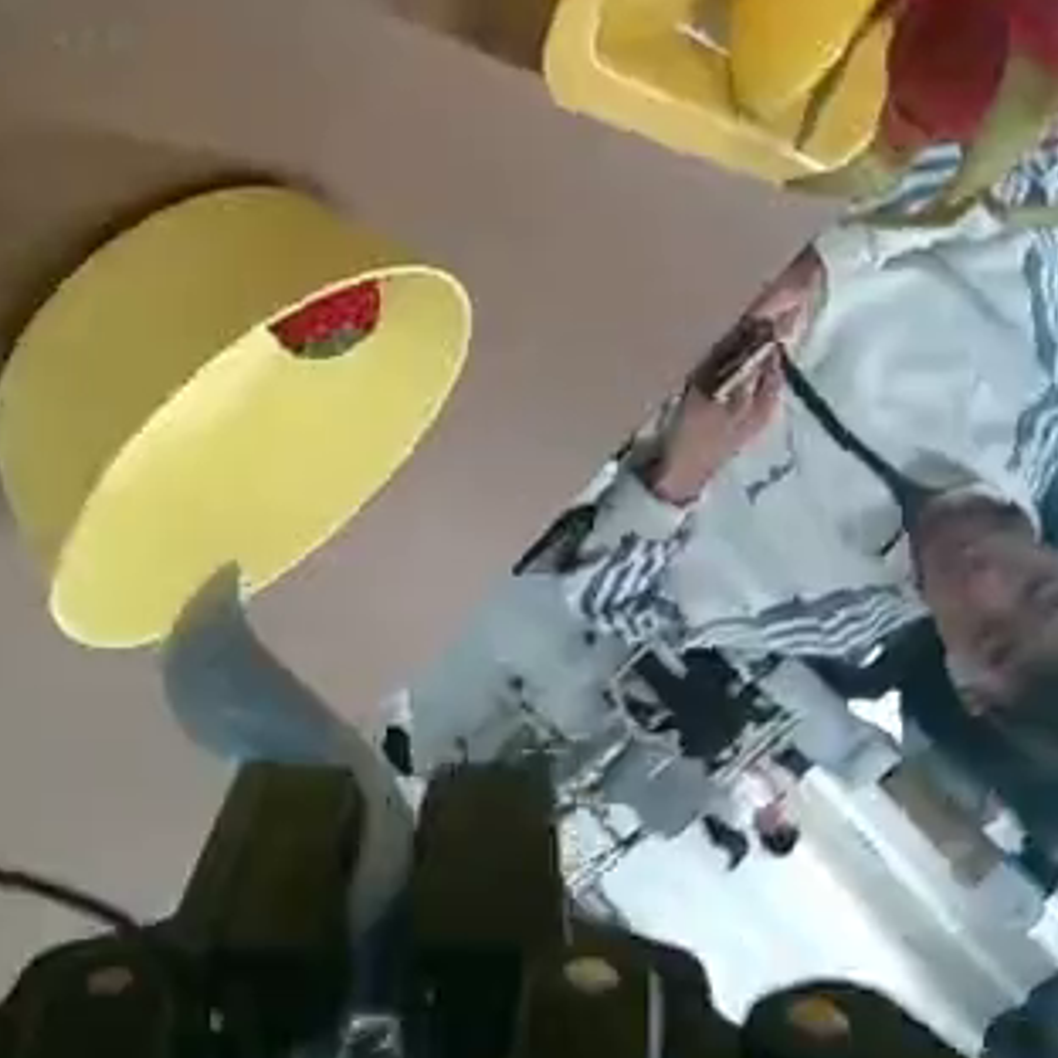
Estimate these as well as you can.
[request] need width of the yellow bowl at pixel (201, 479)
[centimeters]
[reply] In reality, the yellow bowl at pixel (201, 479) is 9.8 cm wide.
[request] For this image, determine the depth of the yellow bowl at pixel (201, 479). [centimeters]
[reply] The picture puts the yellow bowl at pixel (201, 479) at a depth of 34.3 cm.
